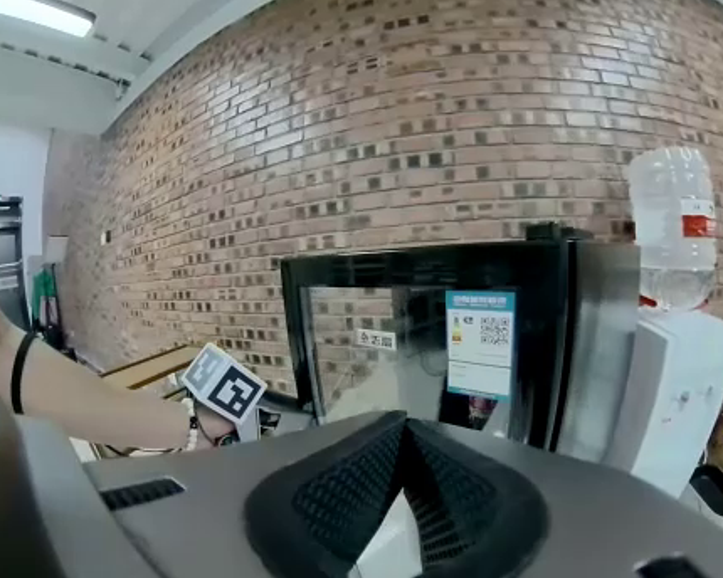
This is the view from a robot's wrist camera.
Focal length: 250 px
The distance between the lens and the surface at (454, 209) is 29.2 in.
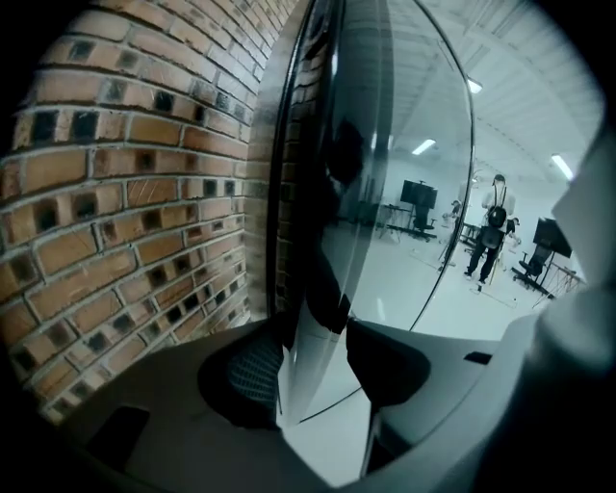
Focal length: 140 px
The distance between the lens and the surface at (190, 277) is 12.3 in.
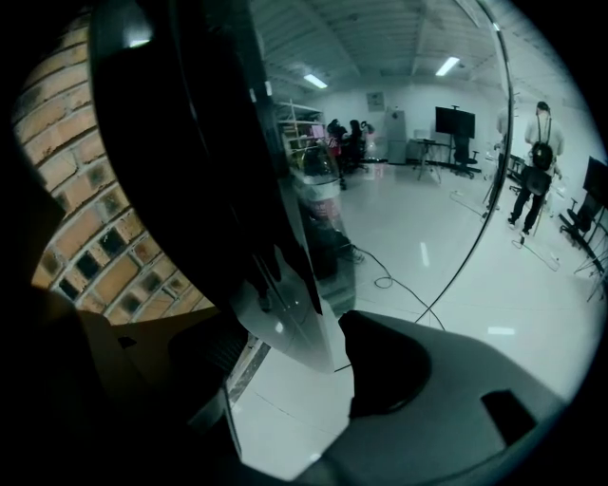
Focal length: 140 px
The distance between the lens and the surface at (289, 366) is 22.5 in.
